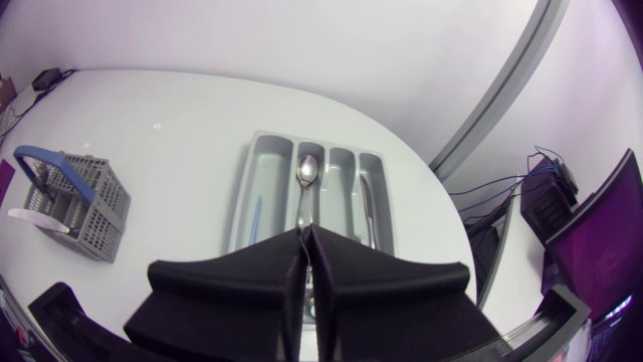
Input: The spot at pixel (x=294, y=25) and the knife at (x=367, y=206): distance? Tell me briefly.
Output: roughly 50.5 cm
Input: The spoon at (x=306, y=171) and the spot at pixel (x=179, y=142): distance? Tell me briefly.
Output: roughly 30.4 cm
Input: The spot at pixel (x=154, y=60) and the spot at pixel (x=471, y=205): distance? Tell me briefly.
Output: roughly 166.3 cm
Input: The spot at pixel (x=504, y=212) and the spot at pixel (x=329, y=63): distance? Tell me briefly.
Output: roughly 104.7 cm
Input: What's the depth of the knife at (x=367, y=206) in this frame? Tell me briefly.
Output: Estimated at 46.5 cm.
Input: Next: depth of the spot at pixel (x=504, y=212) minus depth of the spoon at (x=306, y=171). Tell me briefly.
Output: 34.3 cm farther.
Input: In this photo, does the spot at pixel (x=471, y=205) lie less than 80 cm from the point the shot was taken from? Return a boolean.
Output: false
